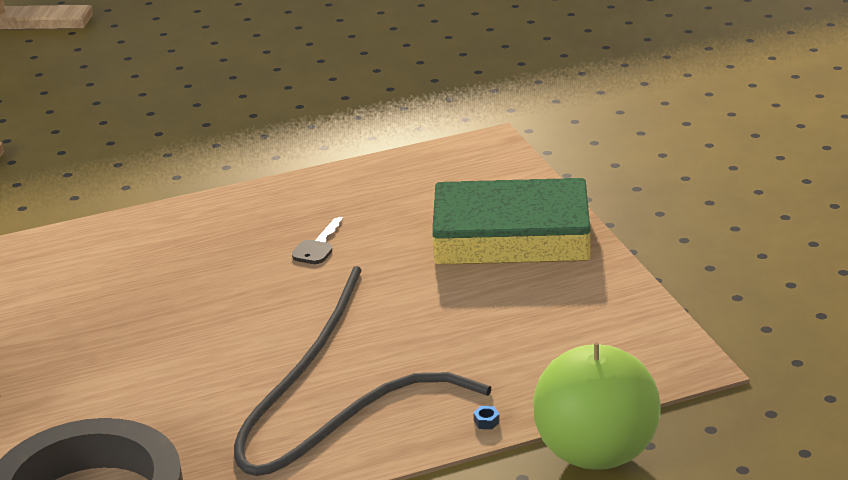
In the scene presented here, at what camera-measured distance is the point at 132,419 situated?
3.050 ft

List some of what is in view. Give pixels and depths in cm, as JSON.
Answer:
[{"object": "key", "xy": [317, 246], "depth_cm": 107.6}, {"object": "sponge", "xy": [511, 221], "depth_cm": 104.4}]

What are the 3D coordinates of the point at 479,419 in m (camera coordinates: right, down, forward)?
(0.031, 0.101, 0.901)

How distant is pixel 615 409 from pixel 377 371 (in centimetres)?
17.8

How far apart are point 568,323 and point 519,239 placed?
77 mm

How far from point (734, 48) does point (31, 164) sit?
56.9 cm

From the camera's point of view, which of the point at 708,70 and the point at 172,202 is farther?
the point at 708,70

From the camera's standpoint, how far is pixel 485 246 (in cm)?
104.3

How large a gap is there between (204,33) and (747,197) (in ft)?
1.735

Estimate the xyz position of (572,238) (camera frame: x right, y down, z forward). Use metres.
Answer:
(0.096, -0.001, 1.037)

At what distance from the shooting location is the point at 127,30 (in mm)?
1417

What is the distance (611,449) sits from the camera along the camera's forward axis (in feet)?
2.747

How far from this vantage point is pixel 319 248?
1.074 m

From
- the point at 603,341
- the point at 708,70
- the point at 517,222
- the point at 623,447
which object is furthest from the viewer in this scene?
the point at 708,70

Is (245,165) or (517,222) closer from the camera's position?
(517,222)

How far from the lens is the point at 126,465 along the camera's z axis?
88.9cm

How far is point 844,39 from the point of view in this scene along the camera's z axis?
1320 millimetres

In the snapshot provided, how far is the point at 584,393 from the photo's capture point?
834 millimetres
